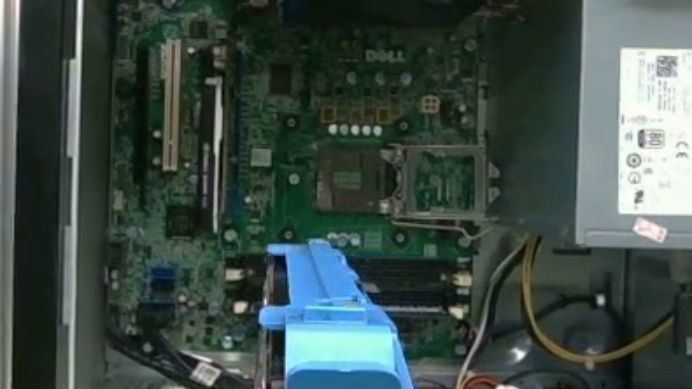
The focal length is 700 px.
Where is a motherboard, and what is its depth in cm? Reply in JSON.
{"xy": [270, 127], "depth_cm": 46.6}
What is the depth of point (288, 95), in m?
0.465
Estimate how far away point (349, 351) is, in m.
0.111
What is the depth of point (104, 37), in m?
0.446
